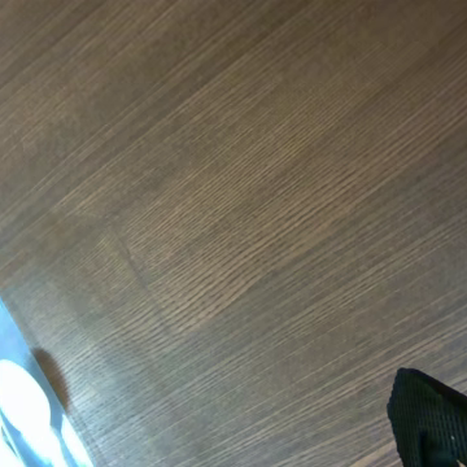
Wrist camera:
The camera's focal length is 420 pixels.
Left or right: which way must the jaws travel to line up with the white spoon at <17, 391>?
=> left
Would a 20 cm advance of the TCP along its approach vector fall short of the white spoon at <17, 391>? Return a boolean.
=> false
